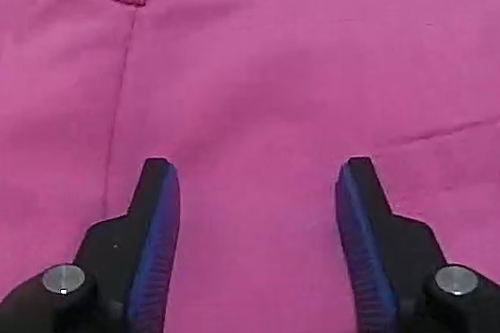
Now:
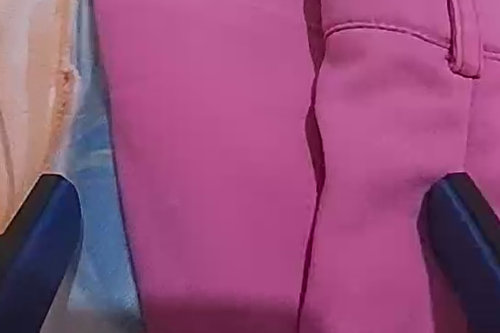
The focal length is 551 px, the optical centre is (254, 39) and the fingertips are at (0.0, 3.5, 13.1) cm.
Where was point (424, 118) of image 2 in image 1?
[76, 47]
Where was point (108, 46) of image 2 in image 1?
out of view
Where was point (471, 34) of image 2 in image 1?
out of view
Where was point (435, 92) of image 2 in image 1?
[94, 21]
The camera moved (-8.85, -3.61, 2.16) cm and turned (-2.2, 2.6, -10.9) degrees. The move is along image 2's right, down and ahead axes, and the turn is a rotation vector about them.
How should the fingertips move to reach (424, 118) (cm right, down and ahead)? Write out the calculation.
Match in image 1: (76, 47)
Lens distortion: small
Corrected for the turn = (76, 47) rotated by (2.2, -2.6, 10.9) degrees = (52, -11)
Shift in x = 52 - 424 = -372 px
Pixels from centre = 52 - 254 = -202 px
Depth = (focal length * move right - pixels from centre * move ahead) / shift = (551 * (-8.85) - (-202) * 2.16) / (-372) = (-4876.35 - (-436.32)) / (-372) = -4440.03 / (-372) = 11.9 cm
Right of the camera ≈ 3.8 cm
Down from the camera ≈ 1.8 cm
Offset = (right, down, depth) - fingertips = (3.8, 1.8, 11.9) - (0.0, 3.5, 13.1) = (3.8, -1.7, -1.2) cm
Between the fingers? no
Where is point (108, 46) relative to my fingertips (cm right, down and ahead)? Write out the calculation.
Match in image 1: out of view, so can't triangulate
Depth ≈ 13.5 cm
Right of the camera = (x - centre x) * depth / focal length = (108 - 254) * 13.5 / 551 = -3.6 cm
Down from the camera = (y - centre y) * depth / focal length = (46 - 39) * 13.5 / 551 = 0.2 cm
Offset = (right, down, depth) - fingertips = (-3.6, 0.2, 13.5) - (0.0, 3.5, 13.1) = (-3.6, -3.3, 0.4) cm
Between the fingers? no
